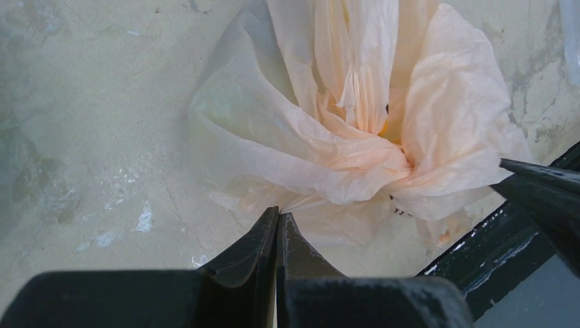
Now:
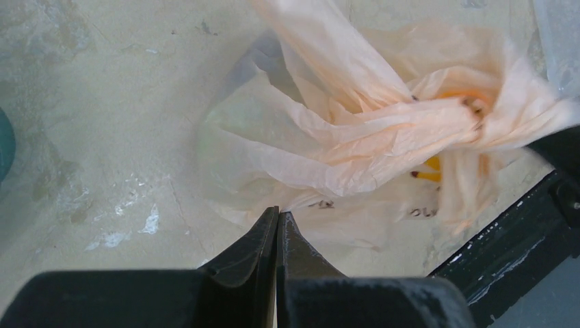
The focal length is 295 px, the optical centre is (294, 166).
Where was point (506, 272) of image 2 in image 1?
[508, 259]
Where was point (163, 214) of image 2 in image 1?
[156, 211]
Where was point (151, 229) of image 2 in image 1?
[144, 227]
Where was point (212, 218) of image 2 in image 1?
[209, 214]
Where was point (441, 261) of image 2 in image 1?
[444, 249]
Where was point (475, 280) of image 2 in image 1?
[477, 266]
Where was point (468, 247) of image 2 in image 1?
[472, 234]
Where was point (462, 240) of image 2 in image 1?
[466, 228]
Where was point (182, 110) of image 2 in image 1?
[172, 99]
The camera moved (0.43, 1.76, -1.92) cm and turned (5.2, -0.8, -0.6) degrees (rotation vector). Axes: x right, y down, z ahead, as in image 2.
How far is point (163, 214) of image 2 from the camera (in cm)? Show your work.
In image 1: (156, 211)
Lens distortion: small
Corrected for the turn = (156, 211) rotated by (-5.2, 0.8, 0.6) degrees = (158, 237)
Disparity in y = 237 − 214 = 23 px
Pixels from centre = 237 − 166 = 71 px
Depth = (focal length × move down − pixels from centre × move ahead) ÷ disparity = (295 × 1.76 − 71 × (-1.92)) ÷ 23 = (519.2 − (-136.32)) ÷ 23 = 655.52 ÷ 23 = 28.5 cm
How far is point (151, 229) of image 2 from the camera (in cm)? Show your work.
In image 1: (144, 227)
Lens distortion: small
Corrected for the turn = (144, 227) rotated by (-5.2, 0.8, 0.6) degrees = (145, 253)
Disparity in y = 253 − 229 = 24 px
Pixels from centre = 253 − 166 = 87 px
Depth = (focal length × move down − pixels from centre × move ahead) ÷ disparity = (295 × 1.76 − 87 × (-1.92)) ÷ 24 = (519.2 − (-167.04)) ÷ 24 = 686.24 ÷ 24 = 28.6 cm
